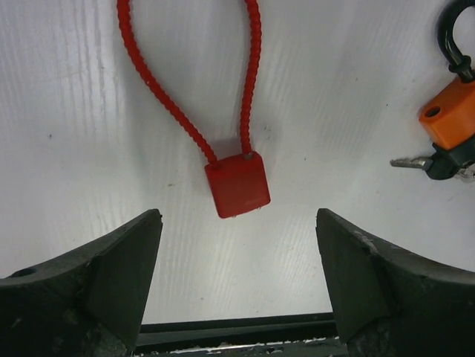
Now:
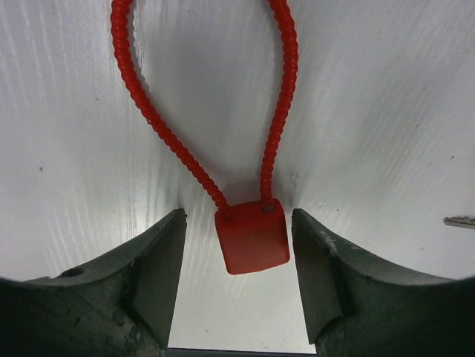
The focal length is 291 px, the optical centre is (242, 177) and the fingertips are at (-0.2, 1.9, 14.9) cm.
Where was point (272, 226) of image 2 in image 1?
[254, 172]
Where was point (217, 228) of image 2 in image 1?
[208, 178]
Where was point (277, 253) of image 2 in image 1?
[260, 195]
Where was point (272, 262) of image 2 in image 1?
[256, 203]
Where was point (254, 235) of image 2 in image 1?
[240, 179]
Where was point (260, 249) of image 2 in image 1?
[246, 192]
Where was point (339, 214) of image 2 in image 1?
[307, 163]
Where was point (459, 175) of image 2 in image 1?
[395, 121]
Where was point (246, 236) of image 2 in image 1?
[233, 180]
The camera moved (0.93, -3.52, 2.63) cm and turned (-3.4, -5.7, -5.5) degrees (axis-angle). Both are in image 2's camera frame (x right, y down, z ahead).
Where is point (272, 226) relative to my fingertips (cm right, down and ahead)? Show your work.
In image 1: (254, 172)
Lens distortion: small
Corrected for the turn = (254, 172) rotated by (3.4, 5.7, 5.5) degrees = (285, 157)
Parallax in y = 157 - 226 = -69 px
Pixels from centre = 157 - 177 = -20 px
Depth = (focal length * move down - pixels from centre * move ahead) / parallax = (291 * (-3.52) - (-20) * 2.63) / (-69) = (-1024.32 - (-52.6)) / (-69) = -971.72 / (-69) = 14.1 cm
Right of the camera = (x - centre x) * depth / focal length = (272 - 242) * 14.1 / 291 = 1.5 cm
Down from the camera = (y - centre y) * depth / focal length = (226 - 177) * 14.1 / 291 = 2.4 cm
From the fingertips = (right, down, depth) - fingertips = (1.5, 2.4, 14.1) - (-0.2, 1.9, 14.9) = (1.7, 0.5, -0.8) cm
Between the fingers? yes
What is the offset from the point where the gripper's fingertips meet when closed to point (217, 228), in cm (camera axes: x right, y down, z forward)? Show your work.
In image 1: (208, 178)
Lens distortion: small
Corrected for the turn = (208, 178) rotated by (3.4, 5.7, 5.5) degrees = (238, 159)
Parallax in y = 159 - 228 = -69 px
Pixels from centre = 159 - 177 = -18 px
Depth = (focal length * move down - pixels from centre * move ahead) / parallax = (291 * (-3.52) - (-18) * 2.63) / (-69) = (-1024.32 - (-47.34)) / (-69) = -976.98 / (-69) = 14.2 cm
Right of the camera = (x - centre x) * depth / focal length = (217 - 242) * 14.2 / 291 = -1.2 cm
Down from the camera = (y - centre y) * depth / focal length = (228 - 177) * 14.2 / 291 = 2.5 cm
From the fingertips = (right, down, depth) - fingertips = (-1.2, 2.5, 14.2) - (-0.2, 1.9, 14.9) = (-1.0, 0.6, -0.7) cm
Between the fingers? yes
